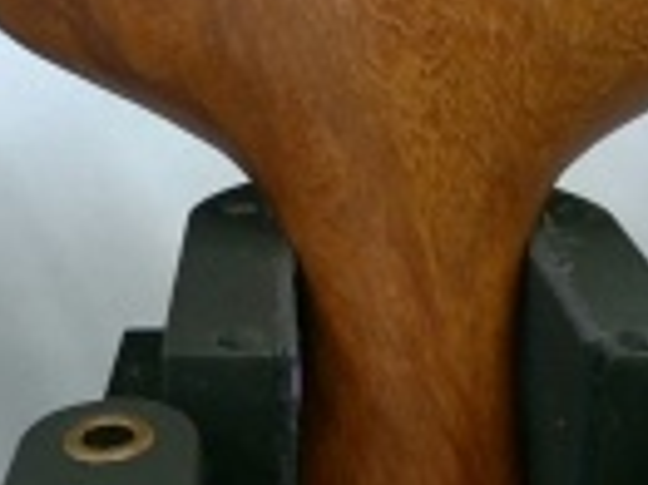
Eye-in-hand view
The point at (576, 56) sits 9.7cm from the camera.
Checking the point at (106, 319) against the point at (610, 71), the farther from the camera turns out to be the point at (106, 319).
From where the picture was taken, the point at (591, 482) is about 8.2cm away.
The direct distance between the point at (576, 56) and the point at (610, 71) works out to 0.4cm.
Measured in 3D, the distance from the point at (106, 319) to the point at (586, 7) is 17.6cm.
